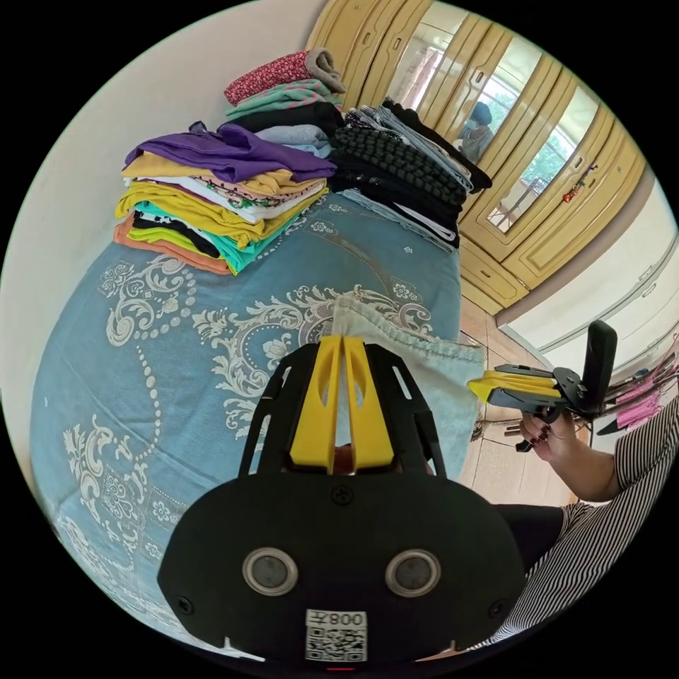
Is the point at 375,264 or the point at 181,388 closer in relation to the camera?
the point at 181,388

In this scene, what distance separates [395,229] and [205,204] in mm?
586

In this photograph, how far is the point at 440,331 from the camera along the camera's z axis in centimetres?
47.3

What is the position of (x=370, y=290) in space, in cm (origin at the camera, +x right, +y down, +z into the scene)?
(6.9, -14.0, 47.4)

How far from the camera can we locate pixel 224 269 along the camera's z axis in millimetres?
368

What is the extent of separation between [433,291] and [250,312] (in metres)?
0.486

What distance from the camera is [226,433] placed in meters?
0.290

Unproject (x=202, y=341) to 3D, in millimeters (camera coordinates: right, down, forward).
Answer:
(-277, -10, 336)

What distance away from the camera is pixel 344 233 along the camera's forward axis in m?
0.539

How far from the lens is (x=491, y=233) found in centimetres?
102.5

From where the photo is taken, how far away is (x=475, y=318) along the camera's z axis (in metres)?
1.586

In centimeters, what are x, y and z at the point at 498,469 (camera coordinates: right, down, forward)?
(121.7, 95.0, 107.5)

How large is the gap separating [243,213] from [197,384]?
0.310 m

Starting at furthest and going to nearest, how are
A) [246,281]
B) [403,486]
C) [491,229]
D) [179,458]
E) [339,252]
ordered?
[491,229] → [339,252] → [246,281] → [179,458] → [403,486]

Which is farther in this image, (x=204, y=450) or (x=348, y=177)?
(x=348, y=177)

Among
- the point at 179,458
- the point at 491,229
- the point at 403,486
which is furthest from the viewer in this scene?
the point at 491,229

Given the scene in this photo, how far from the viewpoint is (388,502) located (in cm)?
4.5

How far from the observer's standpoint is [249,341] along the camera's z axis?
0.358 m

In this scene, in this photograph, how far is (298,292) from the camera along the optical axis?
426 millimetres

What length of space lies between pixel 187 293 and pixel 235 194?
0.253m

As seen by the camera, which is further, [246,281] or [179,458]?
[246,281]

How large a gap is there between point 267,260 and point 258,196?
0.647 feet

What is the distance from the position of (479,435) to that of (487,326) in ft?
3.497
